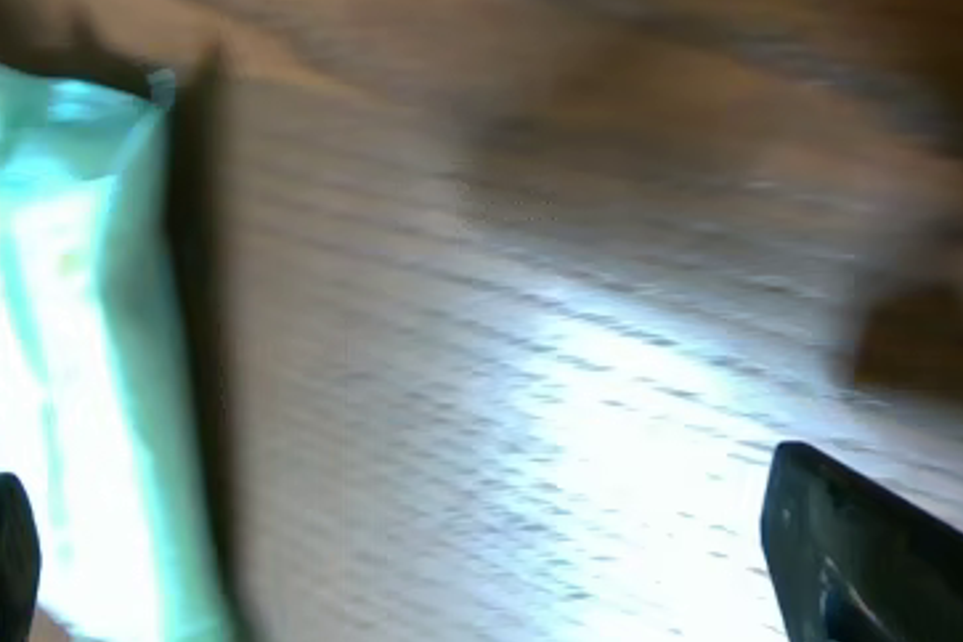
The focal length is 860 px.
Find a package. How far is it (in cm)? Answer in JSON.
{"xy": [25, 157], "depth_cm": 15.4}
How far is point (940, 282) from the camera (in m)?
0.099
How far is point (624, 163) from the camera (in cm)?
11.7
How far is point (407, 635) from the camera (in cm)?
15.6
